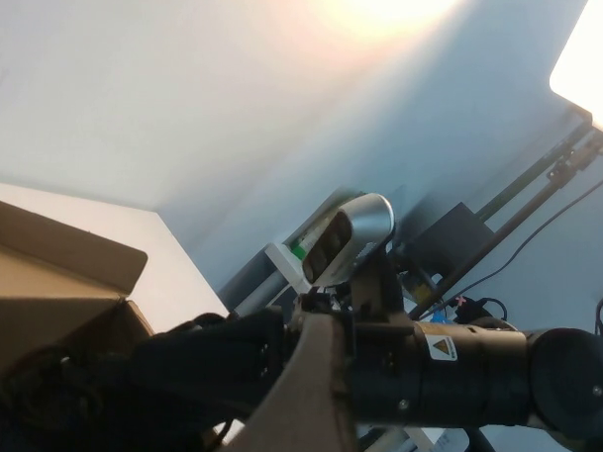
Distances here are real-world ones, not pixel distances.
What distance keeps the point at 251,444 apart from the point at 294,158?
114.8 cm

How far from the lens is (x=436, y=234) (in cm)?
211.5

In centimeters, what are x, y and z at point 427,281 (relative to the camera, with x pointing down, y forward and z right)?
(19.5, 211.5, 44.2)

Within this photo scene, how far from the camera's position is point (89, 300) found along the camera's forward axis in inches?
18.94

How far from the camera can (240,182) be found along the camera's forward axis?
44.82 inches

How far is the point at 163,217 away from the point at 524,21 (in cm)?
93.0

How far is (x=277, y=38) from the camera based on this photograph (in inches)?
34.88

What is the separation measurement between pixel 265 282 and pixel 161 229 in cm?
53.0

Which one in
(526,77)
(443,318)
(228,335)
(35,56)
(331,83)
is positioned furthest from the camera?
(443,318)

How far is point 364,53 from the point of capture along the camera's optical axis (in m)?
1.07

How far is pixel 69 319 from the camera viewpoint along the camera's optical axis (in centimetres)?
48.4

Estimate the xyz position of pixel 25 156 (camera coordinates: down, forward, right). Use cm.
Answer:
(-8.6, 75.0, -34.3)

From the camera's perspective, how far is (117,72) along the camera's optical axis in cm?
74.0

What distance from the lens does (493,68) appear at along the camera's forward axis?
4.933ft

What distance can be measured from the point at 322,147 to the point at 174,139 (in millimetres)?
407

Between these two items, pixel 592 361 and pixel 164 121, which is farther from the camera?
pixel 164 121

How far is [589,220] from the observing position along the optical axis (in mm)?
2380

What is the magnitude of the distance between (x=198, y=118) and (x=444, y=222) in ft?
4.47

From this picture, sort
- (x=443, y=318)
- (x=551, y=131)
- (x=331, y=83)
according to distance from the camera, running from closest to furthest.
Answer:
(x=331, y=83)
(x=443, y=318)
(x=551, y=131)

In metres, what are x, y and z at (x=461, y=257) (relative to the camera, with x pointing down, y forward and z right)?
(0.110, 2.083, 0.553)

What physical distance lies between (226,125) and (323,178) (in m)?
0.43

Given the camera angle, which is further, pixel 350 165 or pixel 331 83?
pixel 350 165

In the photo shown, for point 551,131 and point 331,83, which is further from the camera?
point 551,131
